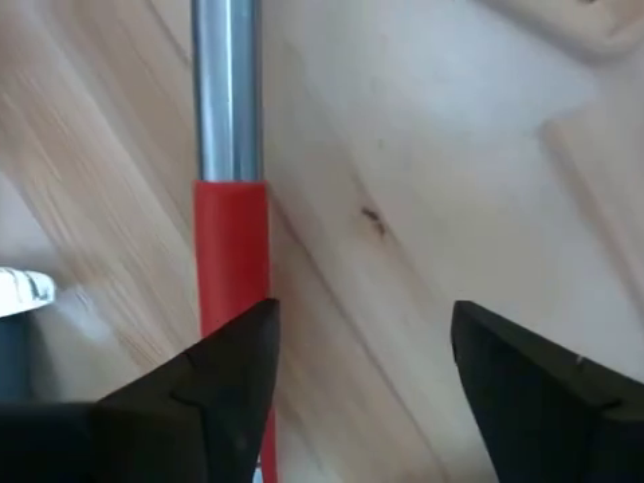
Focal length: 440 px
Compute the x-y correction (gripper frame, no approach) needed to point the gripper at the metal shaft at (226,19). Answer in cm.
left by 3.7 centimeters, up by 7.0 centimeters
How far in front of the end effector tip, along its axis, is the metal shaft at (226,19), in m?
0.031 meters
